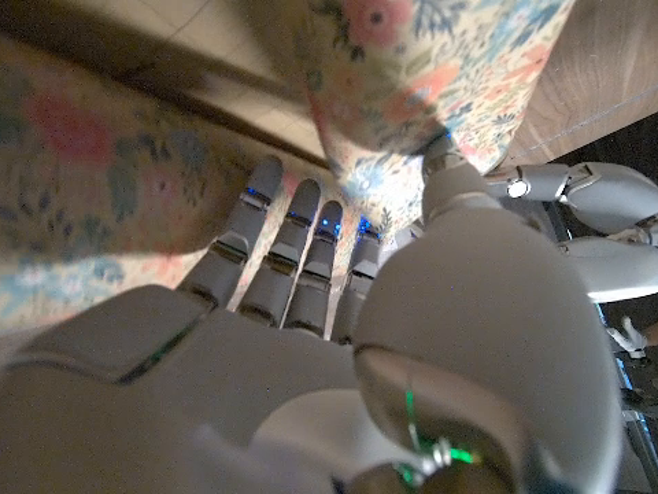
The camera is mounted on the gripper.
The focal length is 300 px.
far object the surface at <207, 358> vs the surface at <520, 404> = the surface at <207, 358>
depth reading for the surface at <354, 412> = 2.3 inches
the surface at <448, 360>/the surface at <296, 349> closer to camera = the surface at <448, 360>
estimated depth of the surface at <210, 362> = 2.5 inches
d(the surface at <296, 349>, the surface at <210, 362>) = 0.7 inches
